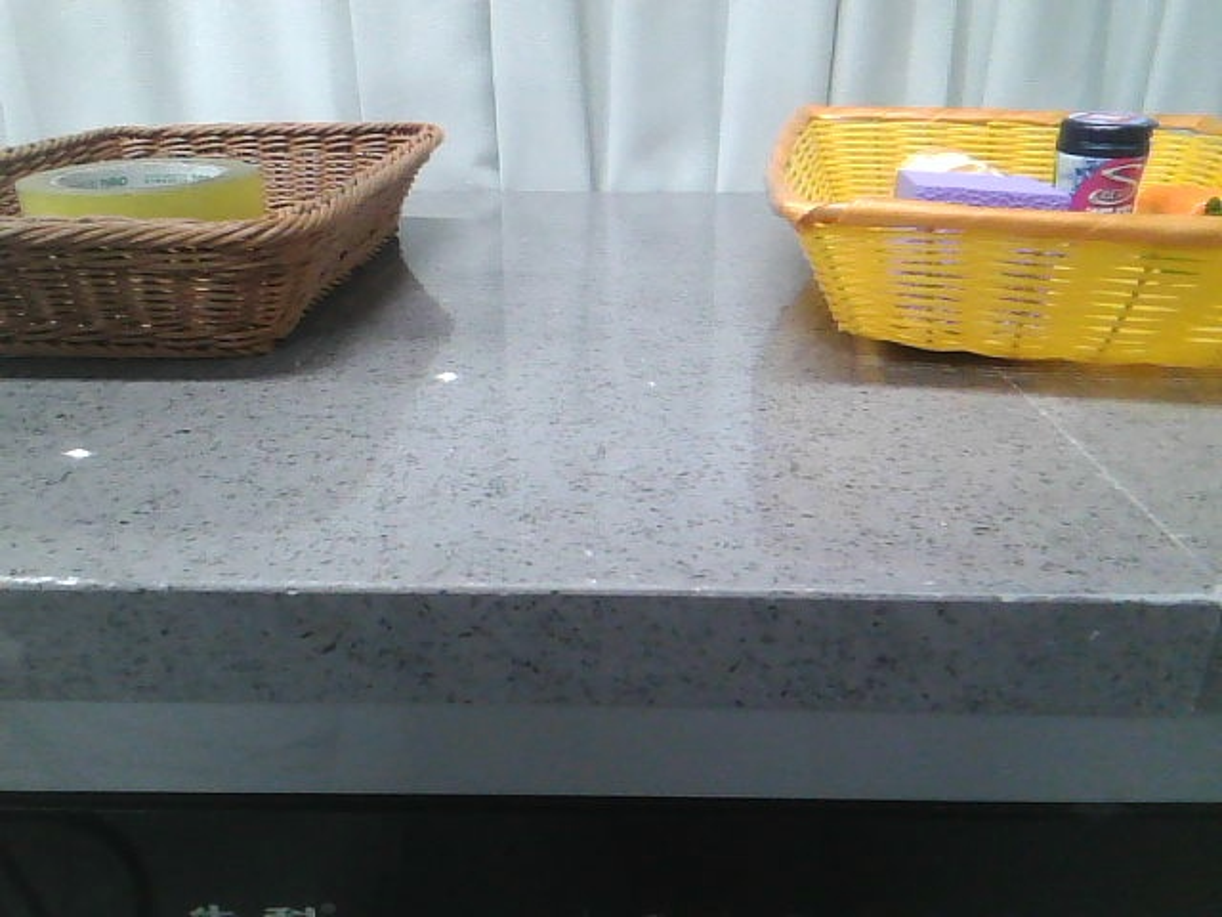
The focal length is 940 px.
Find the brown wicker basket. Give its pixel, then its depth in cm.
(71, 285), 38.1 cm
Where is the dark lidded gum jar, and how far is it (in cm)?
(1098, 153), 52.2 cm
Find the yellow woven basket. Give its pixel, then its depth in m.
(980, 279), 0.359 m
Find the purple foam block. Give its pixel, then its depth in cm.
(927, 188), 38.7 cm
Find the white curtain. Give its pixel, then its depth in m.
(522, 96), 0.798 m
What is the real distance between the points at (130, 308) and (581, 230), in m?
0.52
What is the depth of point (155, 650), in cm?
26.0
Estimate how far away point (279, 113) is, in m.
0.83
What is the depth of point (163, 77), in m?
0.82
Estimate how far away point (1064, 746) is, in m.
0.29
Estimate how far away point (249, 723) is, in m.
0.29
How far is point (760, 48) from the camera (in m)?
0.78
